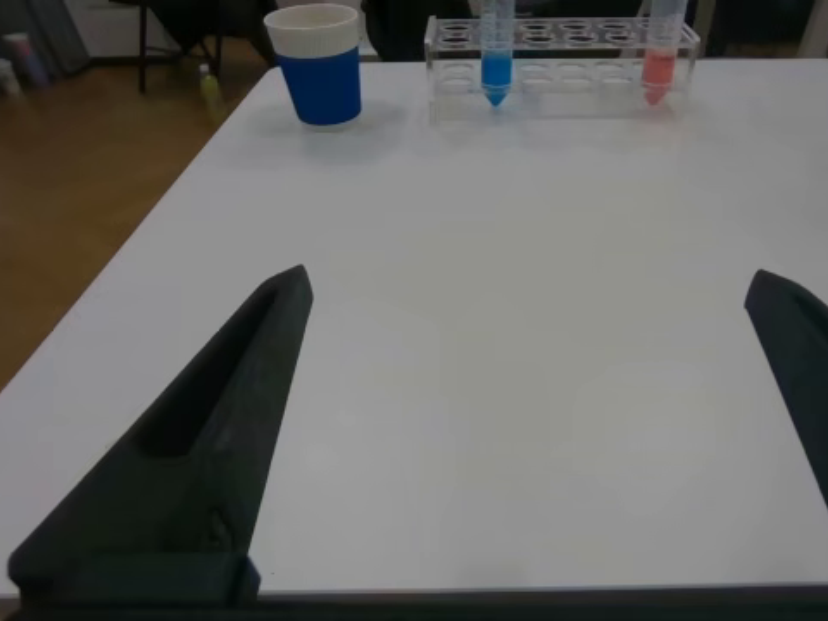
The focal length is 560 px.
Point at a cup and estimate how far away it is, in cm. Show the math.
Position in the image: (319, 68)
Opposite edges: (282, 69), (358, 63)
Size in the image = √((358 − 282)² + (69 − 63)²) = 76 px
Physical size ≈ 6.3 cm
Distance = focal length × physical size ÷ size in the image = 560 × 6.3 ÷ 76 = 46.4 cm
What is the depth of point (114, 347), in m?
0.31
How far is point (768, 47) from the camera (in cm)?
293.3
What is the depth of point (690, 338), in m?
0.31
